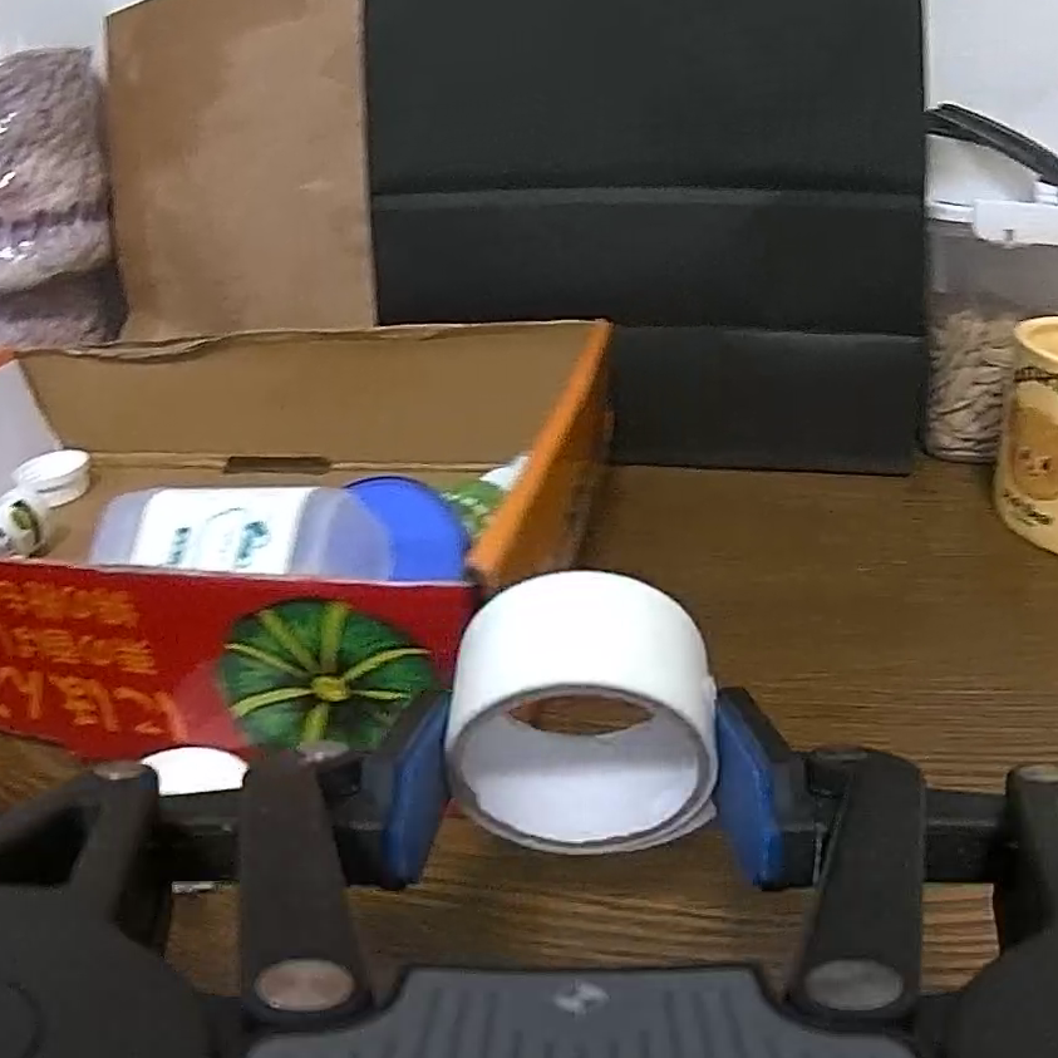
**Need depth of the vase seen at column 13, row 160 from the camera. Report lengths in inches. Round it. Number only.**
18

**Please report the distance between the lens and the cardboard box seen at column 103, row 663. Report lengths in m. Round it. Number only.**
0.22

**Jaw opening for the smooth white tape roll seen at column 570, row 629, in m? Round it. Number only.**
0.04

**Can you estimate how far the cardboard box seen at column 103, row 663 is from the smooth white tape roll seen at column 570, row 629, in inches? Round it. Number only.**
6

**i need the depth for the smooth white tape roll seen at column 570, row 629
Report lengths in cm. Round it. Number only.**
13

